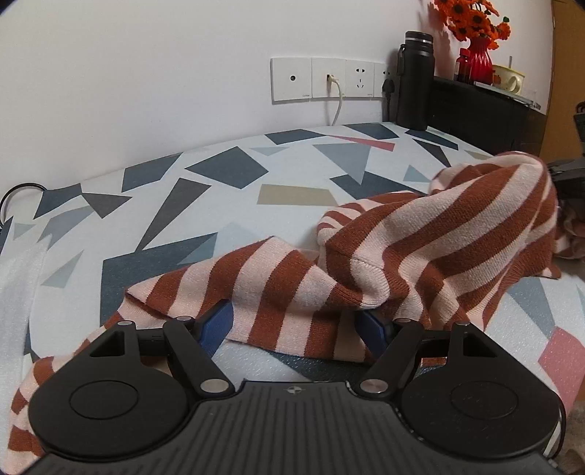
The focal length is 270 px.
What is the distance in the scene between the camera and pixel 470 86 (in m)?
0.450

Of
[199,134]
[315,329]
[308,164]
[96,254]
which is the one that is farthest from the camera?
[199,134]

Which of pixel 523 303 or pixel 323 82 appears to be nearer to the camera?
pixel 523 303

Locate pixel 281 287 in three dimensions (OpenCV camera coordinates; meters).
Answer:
(-0.007, 0.025, 0.148)

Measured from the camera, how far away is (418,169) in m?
0.359

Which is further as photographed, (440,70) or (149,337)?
(440,70)

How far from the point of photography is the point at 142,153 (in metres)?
0.406

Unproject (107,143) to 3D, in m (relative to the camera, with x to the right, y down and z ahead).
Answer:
(-0.320, -0.168, 0.364)

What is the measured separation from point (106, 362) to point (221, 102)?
0.465m

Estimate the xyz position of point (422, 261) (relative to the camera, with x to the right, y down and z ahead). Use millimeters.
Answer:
(66, 11, 127)

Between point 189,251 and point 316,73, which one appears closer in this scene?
point 189,251

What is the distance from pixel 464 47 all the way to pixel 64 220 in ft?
3.413

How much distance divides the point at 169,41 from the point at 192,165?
8.95 inches

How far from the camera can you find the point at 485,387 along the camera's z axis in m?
0.047

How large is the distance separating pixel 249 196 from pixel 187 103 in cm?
25.1

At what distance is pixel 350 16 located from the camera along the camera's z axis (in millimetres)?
406

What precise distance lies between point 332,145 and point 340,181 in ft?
0.447

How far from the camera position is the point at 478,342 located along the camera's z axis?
0.234ft

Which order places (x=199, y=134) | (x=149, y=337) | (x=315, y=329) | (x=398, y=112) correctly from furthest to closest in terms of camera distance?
(x=398, y=112)
(x=199, y=134)
(x=315, y=329)
(x=149, y=337)

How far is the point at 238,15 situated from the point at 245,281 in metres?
0.452

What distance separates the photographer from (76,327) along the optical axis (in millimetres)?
147

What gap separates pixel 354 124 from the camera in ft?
1.793

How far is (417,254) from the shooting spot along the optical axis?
0.419 ft
